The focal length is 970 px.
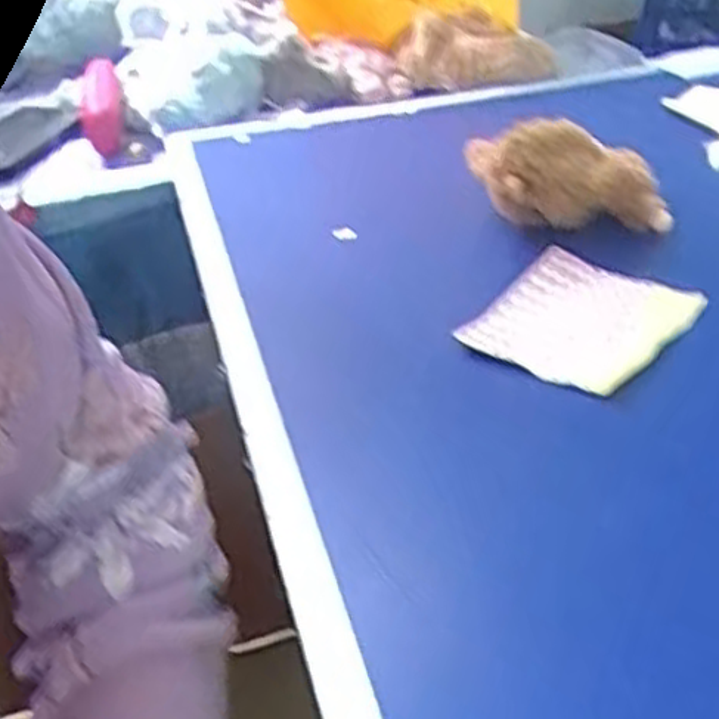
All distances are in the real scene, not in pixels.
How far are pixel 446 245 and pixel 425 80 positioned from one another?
33.9cm

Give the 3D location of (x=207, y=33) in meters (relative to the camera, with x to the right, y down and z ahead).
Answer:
(-0.139, -0.298, 0.882)

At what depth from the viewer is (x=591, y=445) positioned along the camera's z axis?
19.00 inches

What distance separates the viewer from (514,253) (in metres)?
0.593

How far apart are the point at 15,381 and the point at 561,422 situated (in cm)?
26.8

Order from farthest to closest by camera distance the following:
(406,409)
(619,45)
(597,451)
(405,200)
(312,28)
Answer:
(619,45)
(312,28)
(405,200)
(406,409)
(597,451)

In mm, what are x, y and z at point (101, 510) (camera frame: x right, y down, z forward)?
(-105, 61, 410)

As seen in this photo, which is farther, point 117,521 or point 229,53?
point 229,53

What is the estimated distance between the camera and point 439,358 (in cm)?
52.8

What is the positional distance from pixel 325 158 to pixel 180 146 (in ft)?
0.392

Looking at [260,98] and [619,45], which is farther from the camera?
[619,45]

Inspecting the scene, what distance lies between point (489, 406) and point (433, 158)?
9.69 inches

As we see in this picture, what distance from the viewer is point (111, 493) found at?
412 mm

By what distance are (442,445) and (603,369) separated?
94 millimetres

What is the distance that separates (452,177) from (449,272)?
9.8cm

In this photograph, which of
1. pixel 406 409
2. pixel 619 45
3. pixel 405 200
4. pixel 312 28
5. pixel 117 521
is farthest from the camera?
pixel 619 45

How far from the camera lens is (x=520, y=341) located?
0.523 meters

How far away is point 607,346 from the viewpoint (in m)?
0.518

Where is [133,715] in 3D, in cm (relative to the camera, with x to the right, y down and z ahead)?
(-8.3, 13.1, 37.1)

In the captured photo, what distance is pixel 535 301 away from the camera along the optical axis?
0.558 meters

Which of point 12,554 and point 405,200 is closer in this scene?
point 12,554

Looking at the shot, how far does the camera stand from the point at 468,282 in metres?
0.577

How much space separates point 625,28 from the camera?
4.883 ft
